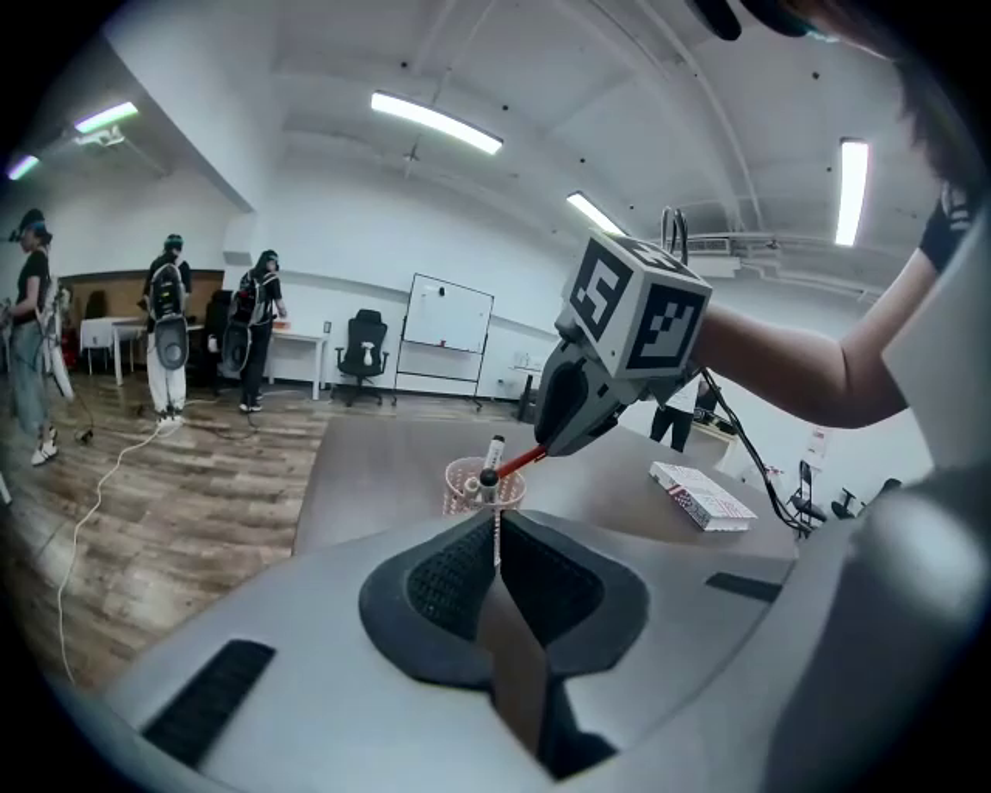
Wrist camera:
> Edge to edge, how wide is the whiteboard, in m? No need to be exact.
My estimate is 1.1 m.
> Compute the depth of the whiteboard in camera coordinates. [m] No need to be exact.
The depth is 3.1 m.
